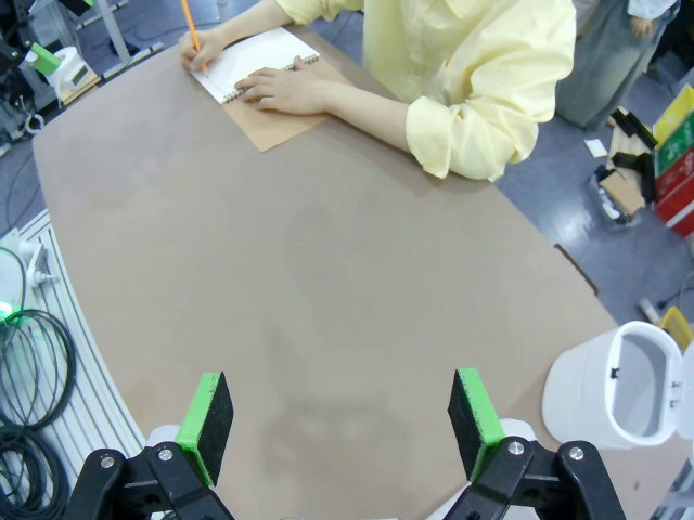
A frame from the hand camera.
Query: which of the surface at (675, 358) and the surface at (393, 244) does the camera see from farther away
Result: surface at (393, 244)
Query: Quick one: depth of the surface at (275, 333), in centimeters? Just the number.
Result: 46.1
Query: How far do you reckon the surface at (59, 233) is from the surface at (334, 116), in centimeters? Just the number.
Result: 47.9
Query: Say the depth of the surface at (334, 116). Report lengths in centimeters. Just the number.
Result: 59.9
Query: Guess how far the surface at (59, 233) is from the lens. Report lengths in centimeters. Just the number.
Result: 49.7
